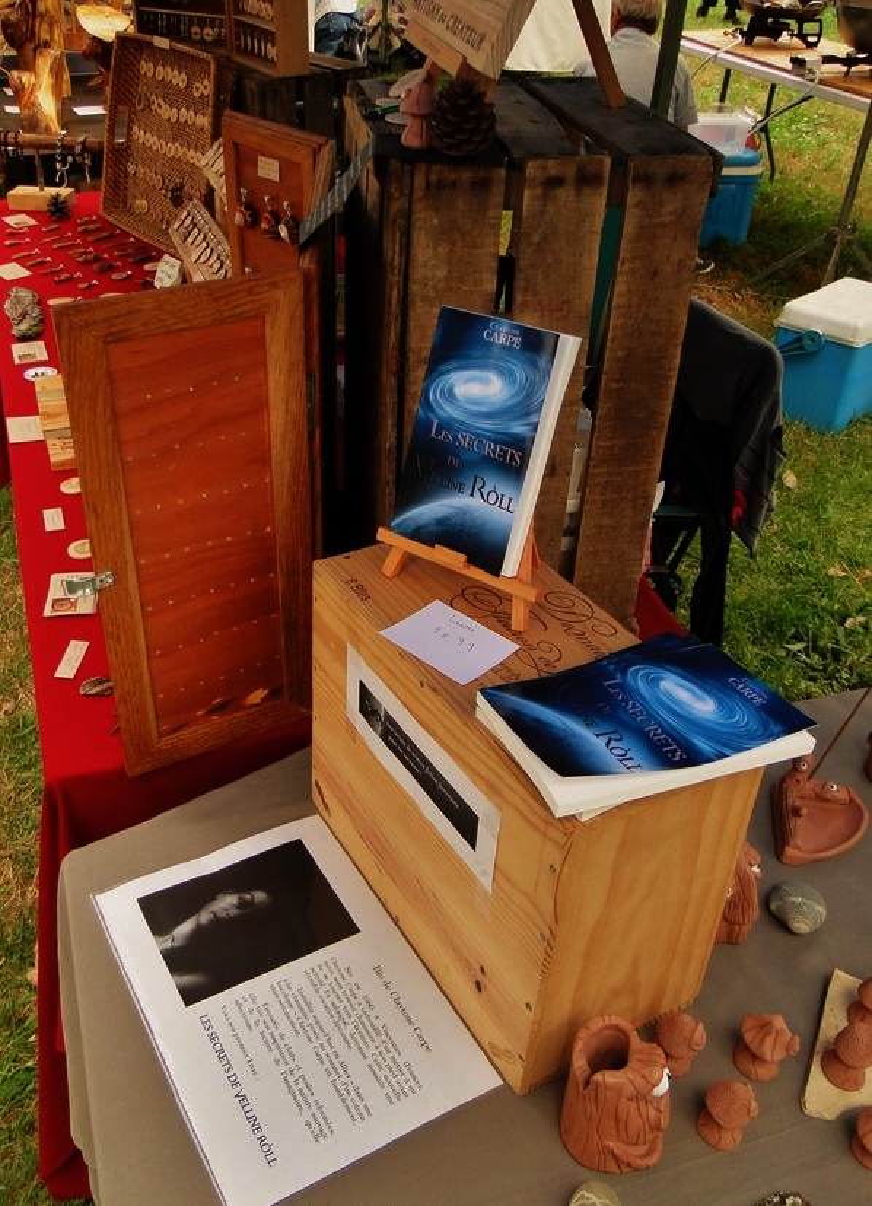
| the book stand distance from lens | 108.7 cm. |
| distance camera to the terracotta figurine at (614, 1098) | 93.3 cm. |
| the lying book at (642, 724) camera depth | 93.0 cm. |
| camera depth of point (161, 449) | 112.6 cm. |
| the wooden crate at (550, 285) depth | 122.6 cm. |
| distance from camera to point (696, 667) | 98.5 cm. |
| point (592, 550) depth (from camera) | 141.6 cm. |
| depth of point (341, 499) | 157.1 cm. |
